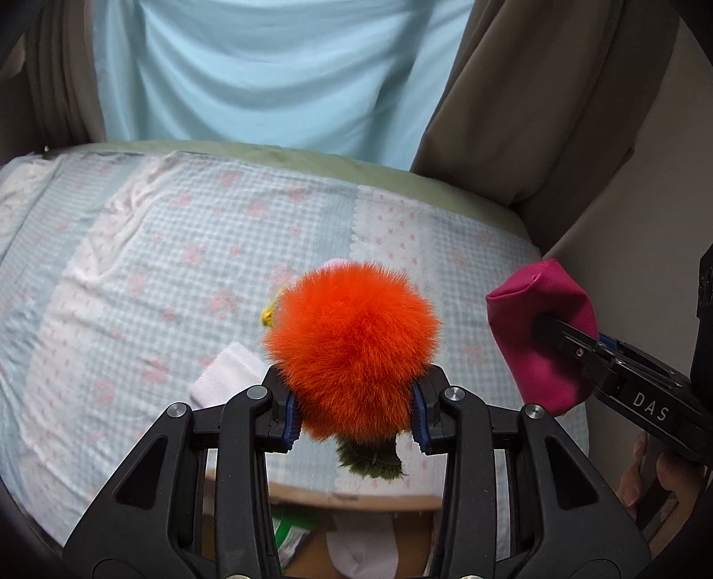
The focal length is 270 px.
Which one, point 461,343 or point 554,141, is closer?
point 461,343

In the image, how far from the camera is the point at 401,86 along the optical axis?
0.69 metres

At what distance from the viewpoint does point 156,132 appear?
2.457 ft

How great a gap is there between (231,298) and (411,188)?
490mm

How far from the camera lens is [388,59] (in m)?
0.62

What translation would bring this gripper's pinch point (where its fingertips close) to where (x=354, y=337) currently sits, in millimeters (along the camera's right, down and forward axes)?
(0, -16, -50)

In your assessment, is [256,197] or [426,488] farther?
[256,197]

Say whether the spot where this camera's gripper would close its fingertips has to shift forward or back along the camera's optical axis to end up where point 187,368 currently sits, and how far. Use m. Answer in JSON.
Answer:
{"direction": "forward", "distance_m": 0.194}

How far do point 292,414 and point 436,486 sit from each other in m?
0.39

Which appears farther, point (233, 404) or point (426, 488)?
point (426, 488)

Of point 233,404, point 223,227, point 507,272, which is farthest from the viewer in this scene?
point 507,272

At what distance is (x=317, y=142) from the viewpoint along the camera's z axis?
85.8 cm

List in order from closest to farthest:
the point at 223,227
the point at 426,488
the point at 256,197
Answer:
the point at 426,488
the point at 223,227
the point at 256,197

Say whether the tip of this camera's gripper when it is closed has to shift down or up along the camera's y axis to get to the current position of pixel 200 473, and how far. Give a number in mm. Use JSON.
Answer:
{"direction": "down", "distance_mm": 23}

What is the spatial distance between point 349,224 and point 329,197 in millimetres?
83

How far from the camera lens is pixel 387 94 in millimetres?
718

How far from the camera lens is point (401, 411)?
0.08 m

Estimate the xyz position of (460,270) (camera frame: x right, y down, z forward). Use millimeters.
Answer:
(218, -7, 546)

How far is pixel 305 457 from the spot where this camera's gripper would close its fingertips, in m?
0.28

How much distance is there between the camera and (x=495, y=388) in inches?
16.27

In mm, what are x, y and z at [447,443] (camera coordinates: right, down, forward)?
(25, 47, 62)

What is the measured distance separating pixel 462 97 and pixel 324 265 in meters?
0.52

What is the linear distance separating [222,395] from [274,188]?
41.4 cm

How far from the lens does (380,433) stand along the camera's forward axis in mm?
75

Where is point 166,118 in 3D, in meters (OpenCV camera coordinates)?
(-0.700, -0.572, 0.712)

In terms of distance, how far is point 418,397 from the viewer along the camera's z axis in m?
0.08

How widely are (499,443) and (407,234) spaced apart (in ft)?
1.71
